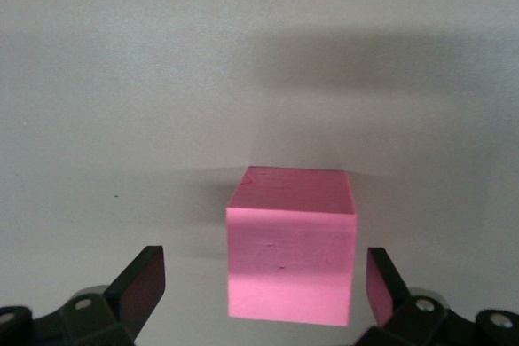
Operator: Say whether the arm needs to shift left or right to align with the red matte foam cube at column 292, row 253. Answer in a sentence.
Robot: Pretty sure it's right.
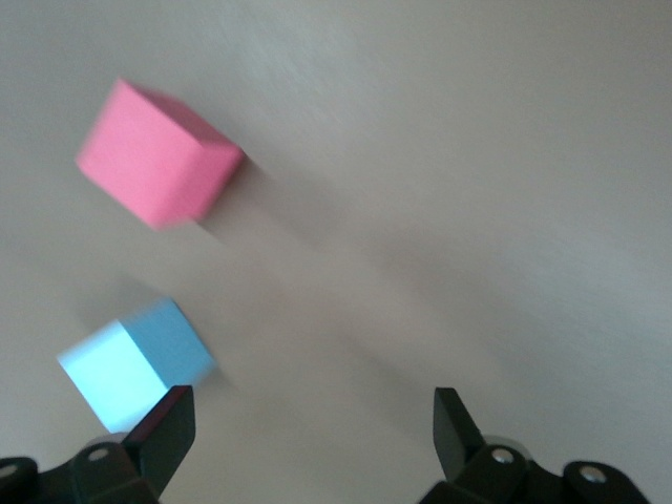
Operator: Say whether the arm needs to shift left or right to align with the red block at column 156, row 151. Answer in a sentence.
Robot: Pretty sure it's left.
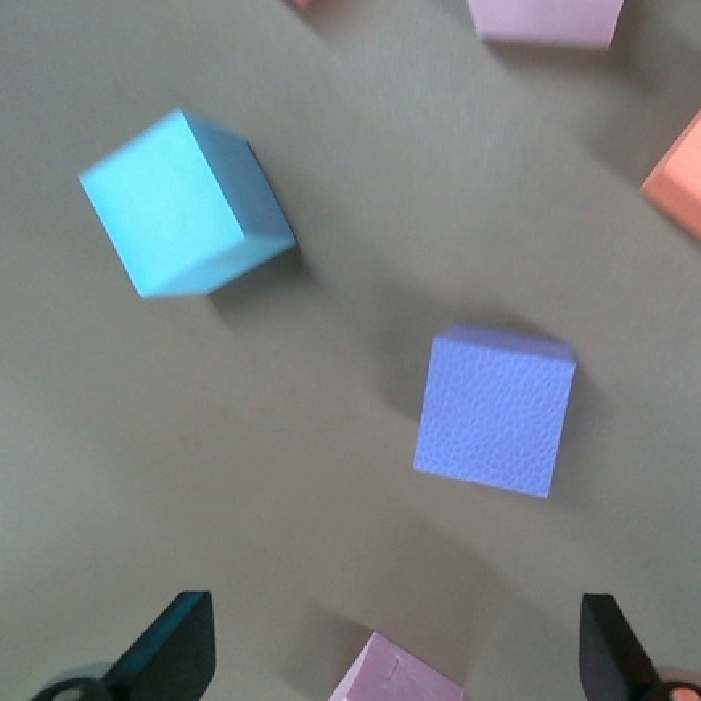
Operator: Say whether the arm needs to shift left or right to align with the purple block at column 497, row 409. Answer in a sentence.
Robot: Pretty sure it's right.
